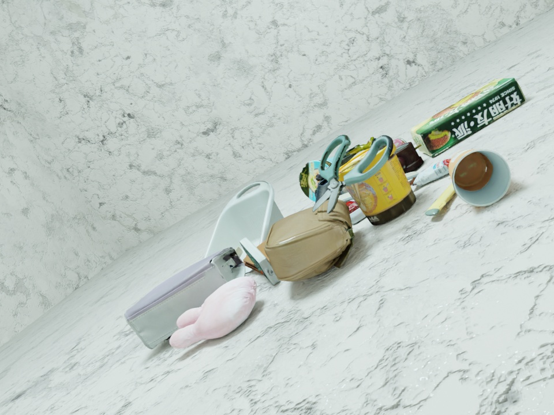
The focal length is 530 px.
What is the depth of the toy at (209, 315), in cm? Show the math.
Edges: (170, 345), (256, 283)
Physical size across the view: about 17.3 cm
Apparent size = sqrt((256 - 170)^2 + (345 - 283)^2) = 106 px
Distance = focal length * physical size / apparent size = 530 * 17.3 / 106 = 86.5 cm
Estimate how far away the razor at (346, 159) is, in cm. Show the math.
Edges: (316, 180), (374, 137)
Physical size across the view: about 12.3 cm
Apparent size = sqrt((374 - 316)^2 + (180 - 137)^2) = 72 px
Distance = focal length * physical size / apparent size = 530 * 12.3 / 72 = 90.5 cm
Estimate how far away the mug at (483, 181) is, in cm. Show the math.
Edges: (449, 176), (511, 176)
Physical size across the view: about 8.9 cm
Apparent size = 511 - 449 = 62 px
Distance = focal length * physical size / apparent size = 530 * 8.9 / 62 = 76.1 cm
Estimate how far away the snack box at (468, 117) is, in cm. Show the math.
Edges: (416, 147), (519, 85)
Physical size across the view: about 26.8 cm
Apparent size = sqrt((519 - 416)^2 + (147 - 85)^2) = 120 px
Distance = focal length * physical size / apparent size = 530 * 26.8 / 120 = 118.4 cm
